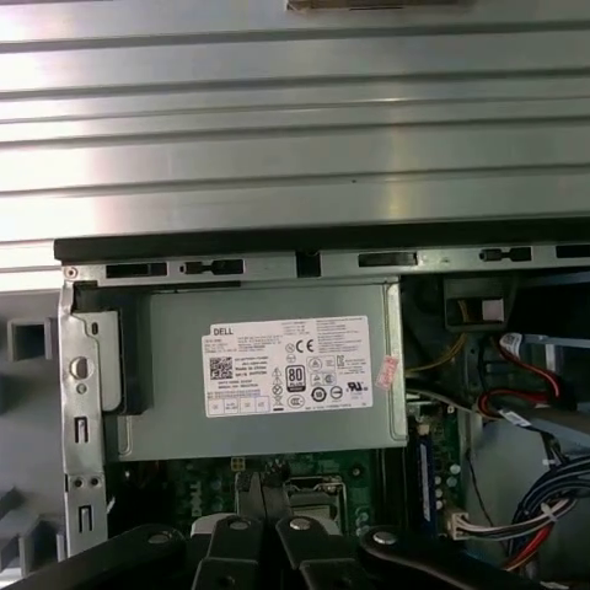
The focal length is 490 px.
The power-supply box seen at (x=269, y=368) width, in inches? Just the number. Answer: 3.0
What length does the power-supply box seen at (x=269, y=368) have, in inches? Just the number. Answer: 4.2
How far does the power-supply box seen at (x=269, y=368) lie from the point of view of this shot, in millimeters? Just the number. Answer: 223
